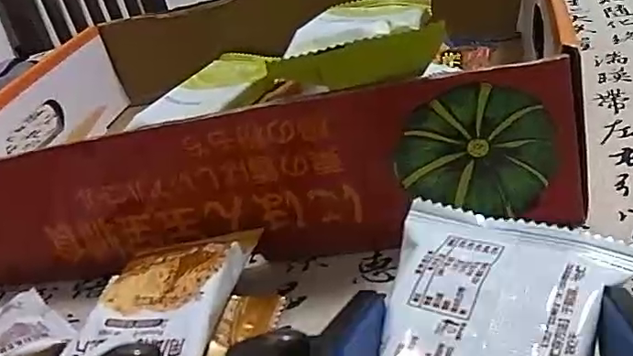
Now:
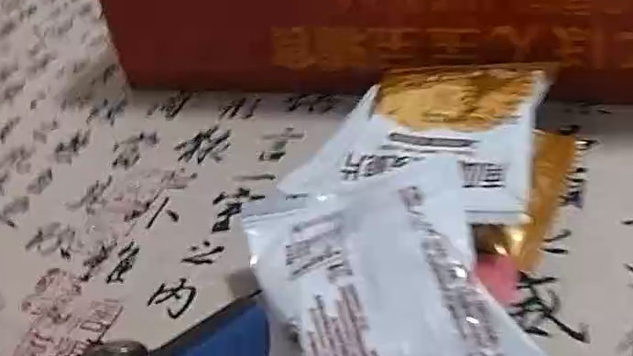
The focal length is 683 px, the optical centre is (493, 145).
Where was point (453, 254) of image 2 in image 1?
out of view
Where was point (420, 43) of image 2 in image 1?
[155, 226]
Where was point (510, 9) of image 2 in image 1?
[212, 187]
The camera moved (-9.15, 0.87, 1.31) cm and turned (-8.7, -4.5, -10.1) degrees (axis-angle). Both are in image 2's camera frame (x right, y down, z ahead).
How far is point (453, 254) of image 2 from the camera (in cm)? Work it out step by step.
In image 1: out of view, so can't triangulate
Depth by eye: about 15.7 cm
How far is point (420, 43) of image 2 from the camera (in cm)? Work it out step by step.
In image 1: (155, 226)
Lens distortion: too large to triangulate
Depth by eye: about 25.1 cm
